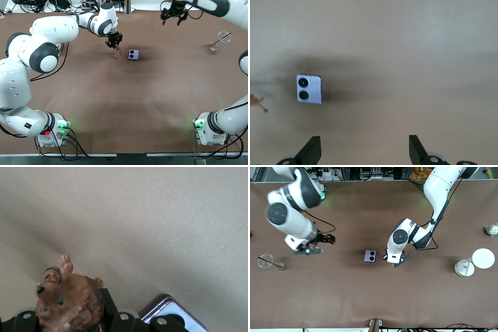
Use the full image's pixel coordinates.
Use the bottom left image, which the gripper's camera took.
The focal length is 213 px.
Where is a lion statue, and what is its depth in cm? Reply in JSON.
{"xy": [69, 305], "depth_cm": 10.1}
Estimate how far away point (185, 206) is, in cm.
21.9
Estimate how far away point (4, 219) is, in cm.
22.3
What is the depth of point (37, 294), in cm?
10.1
